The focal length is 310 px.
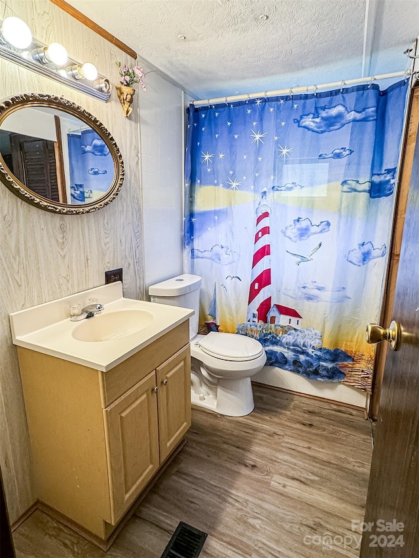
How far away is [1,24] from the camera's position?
3.68ft

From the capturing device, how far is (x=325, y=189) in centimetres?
203

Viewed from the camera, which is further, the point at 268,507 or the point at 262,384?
the point at 262,384

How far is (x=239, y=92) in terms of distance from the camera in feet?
7.57

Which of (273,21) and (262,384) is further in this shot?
(262,384)

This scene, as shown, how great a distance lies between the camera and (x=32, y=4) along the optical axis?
123 cm

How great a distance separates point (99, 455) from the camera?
1193 millimetres

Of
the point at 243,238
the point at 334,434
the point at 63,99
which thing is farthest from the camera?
the point at 243,238

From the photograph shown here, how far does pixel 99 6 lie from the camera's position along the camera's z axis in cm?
136

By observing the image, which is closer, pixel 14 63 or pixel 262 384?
pixel 14 63

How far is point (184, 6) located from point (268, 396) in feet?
7.75

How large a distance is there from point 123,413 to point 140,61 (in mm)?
1897

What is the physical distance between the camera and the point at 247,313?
7.89ft

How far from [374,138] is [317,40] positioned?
0.64m

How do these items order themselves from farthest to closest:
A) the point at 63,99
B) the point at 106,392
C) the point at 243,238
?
the point at 243,238 → the point at 63,99 → the point at 106,392

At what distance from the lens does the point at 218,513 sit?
144cm

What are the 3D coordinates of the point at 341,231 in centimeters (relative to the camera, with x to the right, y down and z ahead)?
(86, -31, 203)

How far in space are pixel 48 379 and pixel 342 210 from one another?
6.17 feet

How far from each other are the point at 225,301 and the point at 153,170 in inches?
43.5

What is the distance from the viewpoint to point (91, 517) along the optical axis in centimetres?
128

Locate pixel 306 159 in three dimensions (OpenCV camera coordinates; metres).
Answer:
(0.64, -0.79, 2.05)

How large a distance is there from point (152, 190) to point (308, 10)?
4.04 feet

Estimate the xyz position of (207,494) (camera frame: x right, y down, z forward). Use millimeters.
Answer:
(-8, 1062, 1532)
